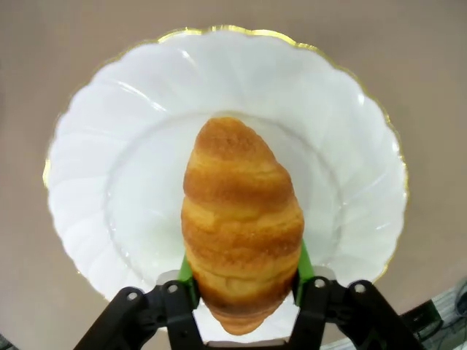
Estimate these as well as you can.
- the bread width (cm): 5.1
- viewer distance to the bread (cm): 10.0
